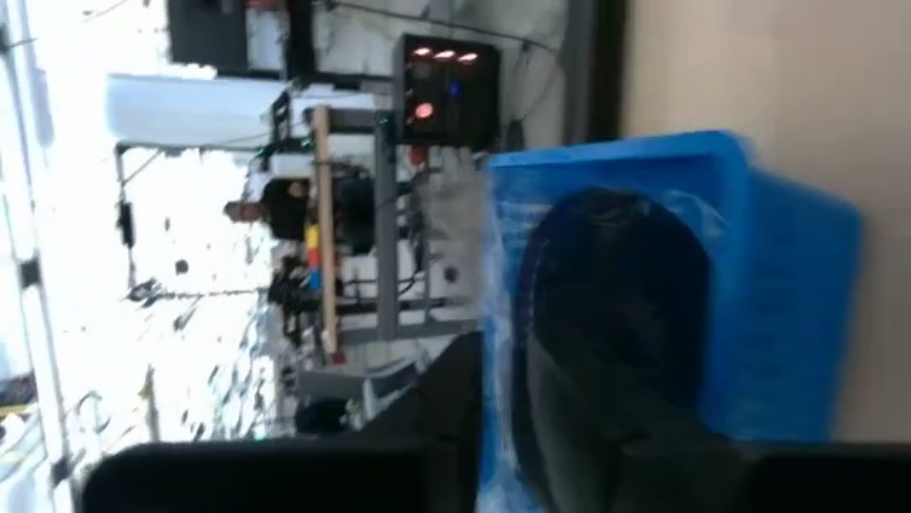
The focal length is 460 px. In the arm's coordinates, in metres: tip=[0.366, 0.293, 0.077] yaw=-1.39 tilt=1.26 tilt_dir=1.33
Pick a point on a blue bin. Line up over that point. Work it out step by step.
Blue bin: at (776, 230)
Where the gripper would land: (752, 330)
Error right in the image: about 0.041 m
Error up in the image: about 0.024 m
Image right, in the arm's axes = (cos(yaw), sin(yaw)) = (cos(-1.39), sin(-1.39)) = (0.180, -0.984)
Image up, in the arm's axes = (-sin(yaw), cos(yaw)) = (0.984, 0.180)
Move = error right * image right + error up * image up = 0.041 * (0.180, -0.984) + 0.024 * (0.984, 0.180) = (0.031, -0.036) m
Target = tip + move = (0.366, 0.293) + (0.031, -0.036) = (0.397, 0.257) m
Distance to move = sqrt(0.031^2 + (-0.036)^2) = 0.048 m
Lined up already (within 0.02 m)? 0.048 >= 0.02, so no
